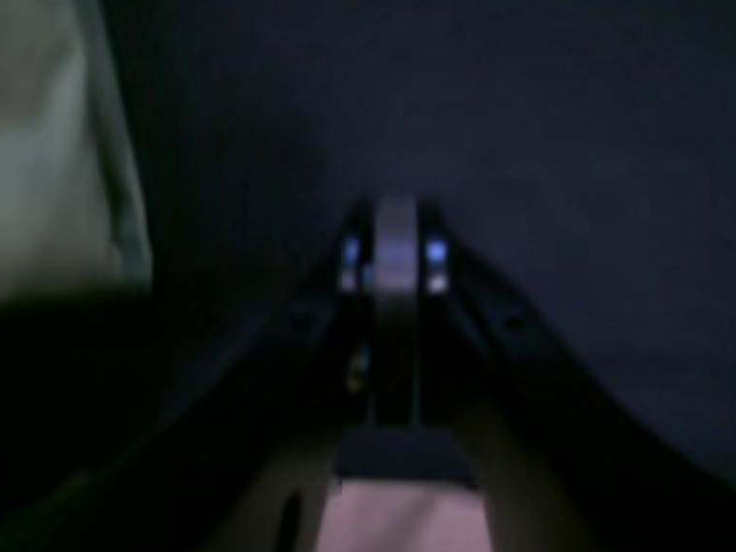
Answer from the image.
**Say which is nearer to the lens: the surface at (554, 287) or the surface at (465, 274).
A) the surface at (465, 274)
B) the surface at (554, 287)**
A) the surface at (465, 274)

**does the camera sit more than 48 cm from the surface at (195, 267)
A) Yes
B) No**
B) No

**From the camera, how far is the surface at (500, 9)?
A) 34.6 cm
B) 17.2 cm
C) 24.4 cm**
B) 17.2 cm

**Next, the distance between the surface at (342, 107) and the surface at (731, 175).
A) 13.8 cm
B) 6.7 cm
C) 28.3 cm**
A) 13.8 cm

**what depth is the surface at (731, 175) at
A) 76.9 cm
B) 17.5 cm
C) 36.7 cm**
B) 17.5 cm

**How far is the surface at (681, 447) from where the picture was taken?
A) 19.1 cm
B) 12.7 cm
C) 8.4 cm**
A) 19.1 cm

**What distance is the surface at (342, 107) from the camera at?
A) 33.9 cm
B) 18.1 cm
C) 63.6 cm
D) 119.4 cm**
B) 18.1 cm

